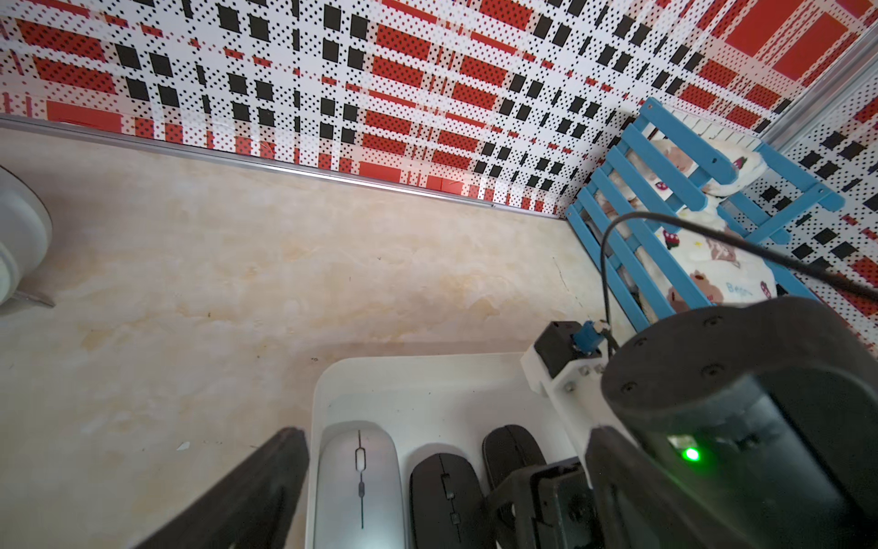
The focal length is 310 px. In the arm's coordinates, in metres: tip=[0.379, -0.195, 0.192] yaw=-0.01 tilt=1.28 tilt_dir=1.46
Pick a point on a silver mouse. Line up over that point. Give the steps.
Silver mouse: pixel (358, 521)
Where the gripper would land: (365, 529)
Gap right in the image ~ -0.005 m
Gap up in the image ~ 0.004 m
Image right, in the arm's axes = (cos(yaw), sin(yaw)) = (cos(-0.01), sin(-0.01)) = (1.000, -0.010)
Image up, in the arm's axes = (-sin(yaw), cos(yaw)) = (0.010, 1.000)
Move = gap right * image right + gap up * image up = -0.005 * (1.000, -0.010) + 0.004 * (0.010, 1.000) = (-0.005, 0.004) m
New position = tip + move = (0.379, -0.195) + (-0.005, 0.004) = (0.374, -0.191) m
Distance to move = sqrt((-0.005)**2 + 0.004**2) = 0.006 m
Already lined up (within 0.02 m)? 0.006 < 0.02, so yes
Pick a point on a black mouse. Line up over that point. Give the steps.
Black mouse: pixel (449, 517)
Where the gripper would land: (365, 529)
Gap right in the image ~ 0.056 m
Gap up in the image ~ 0.008 m
Image right, in the arm's axes = (cos(yaw), sin(yaw)) = (cos(-0.01), sin(-0.01)) = (1.000, -0.010)
Image up, in the arm's axes = (-sin(yaw), cos(yaw)) = (0.010, 1.000)
Move = gap right * image right + gap up * image up = 0.056 * (1.000, -0.010) + 0.008 * (0.010, 1.000) = (0.056, 0.007) m
New position = tip + move = (0.379, -0.195) + (0.056, 0.007) = (0.435, -0.188) m
Distance to move = sqrt(0.056**2 + 0.007**2) = 0.056 m
Already lined up (within 0.02 m)? 0.056 >= 0.02, so no
